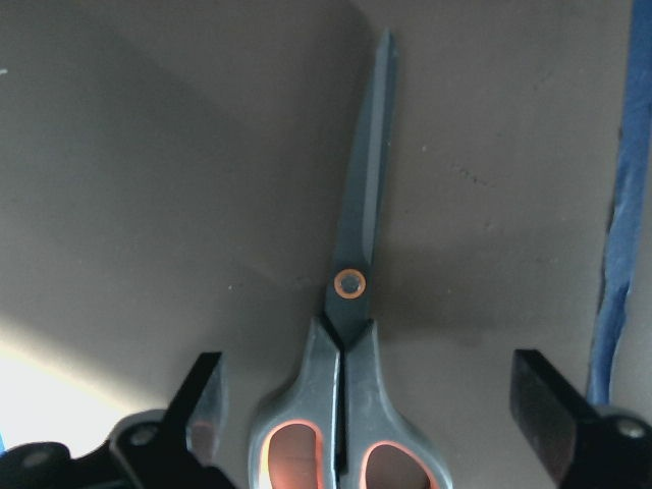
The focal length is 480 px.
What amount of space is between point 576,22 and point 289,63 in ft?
0.289

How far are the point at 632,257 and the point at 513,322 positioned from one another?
4.5 centimetres

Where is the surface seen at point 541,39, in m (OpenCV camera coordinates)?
(0.063, -0.062, 0.145)

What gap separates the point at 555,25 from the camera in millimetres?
144

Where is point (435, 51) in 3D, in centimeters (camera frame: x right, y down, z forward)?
(3.1, -5.9, 14.7)

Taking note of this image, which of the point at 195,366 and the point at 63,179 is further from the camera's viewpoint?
the point at 63,179

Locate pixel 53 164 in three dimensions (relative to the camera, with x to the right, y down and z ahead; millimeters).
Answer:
(-93, -26, 158)

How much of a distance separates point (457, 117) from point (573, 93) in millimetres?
36

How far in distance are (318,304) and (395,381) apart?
42mm

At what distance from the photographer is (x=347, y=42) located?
0.480 ft

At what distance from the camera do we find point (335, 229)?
0.162 meters

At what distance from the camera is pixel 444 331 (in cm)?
17.1

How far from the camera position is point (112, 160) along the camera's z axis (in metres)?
0.157

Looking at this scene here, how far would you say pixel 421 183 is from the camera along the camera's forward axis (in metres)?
0.157

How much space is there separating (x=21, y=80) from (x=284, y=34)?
3.37 inches

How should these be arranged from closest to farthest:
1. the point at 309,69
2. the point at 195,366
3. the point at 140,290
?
the point at 195,366
the point at 309,69
the point at 140,290

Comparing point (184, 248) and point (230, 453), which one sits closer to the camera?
point (184, 248)

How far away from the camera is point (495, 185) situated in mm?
157

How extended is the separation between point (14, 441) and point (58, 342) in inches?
1.97

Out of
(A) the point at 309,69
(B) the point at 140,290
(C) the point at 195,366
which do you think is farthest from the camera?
(B) the point at 140,290

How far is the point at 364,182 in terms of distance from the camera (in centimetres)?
15.5

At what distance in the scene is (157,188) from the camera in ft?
0.523
